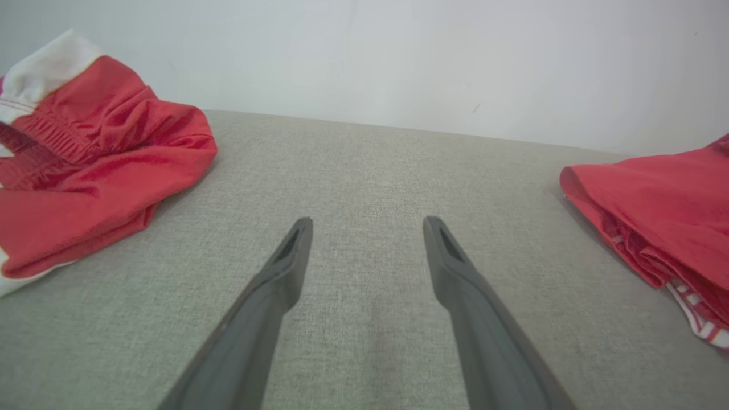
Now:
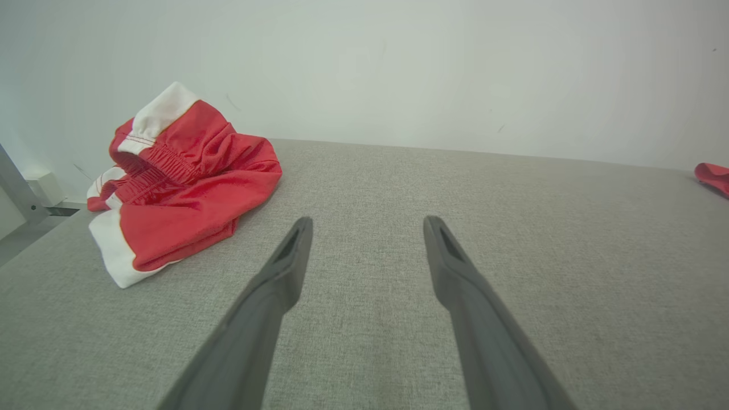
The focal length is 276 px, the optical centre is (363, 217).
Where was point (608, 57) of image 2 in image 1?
[588, 36]
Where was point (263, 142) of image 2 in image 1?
[193, 112]
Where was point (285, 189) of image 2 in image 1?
[223, 170]
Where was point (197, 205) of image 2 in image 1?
[94, 190]
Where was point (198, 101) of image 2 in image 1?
[103, 57]
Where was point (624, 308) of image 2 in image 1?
[605, 313]
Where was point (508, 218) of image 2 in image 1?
[481, 208]
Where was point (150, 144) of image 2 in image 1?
[29, 111]
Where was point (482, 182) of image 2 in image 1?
[454, 166]
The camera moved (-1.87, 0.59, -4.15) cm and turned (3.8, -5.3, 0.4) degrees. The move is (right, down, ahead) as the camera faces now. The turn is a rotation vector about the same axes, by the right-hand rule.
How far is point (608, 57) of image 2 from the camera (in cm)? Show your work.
Same point in image 1: (588, 36)
Lens distortion: too large to triangulate
Depth ≈ 49.7 cm
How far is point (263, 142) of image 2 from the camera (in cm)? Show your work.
Same point in image 1: (193, 112)
Lens distortion: small
Corrected for the turn = (193, 112) rotated by (-3.8, 5.3, -0.4) degrees = (229, 138)
Disparity in x = 229 - 263 = -34 px
Pixels from centre = 229 - 363 = -134 px
Depth = (focal length · move right - pixels from centre · move ahead) / disparity = (276 · (-1.87) - (-134) · (-4.15)) / (-34) = (-516.12 - 556.1) / (-34) = -1072.22 / (-34) = 31.5 cm
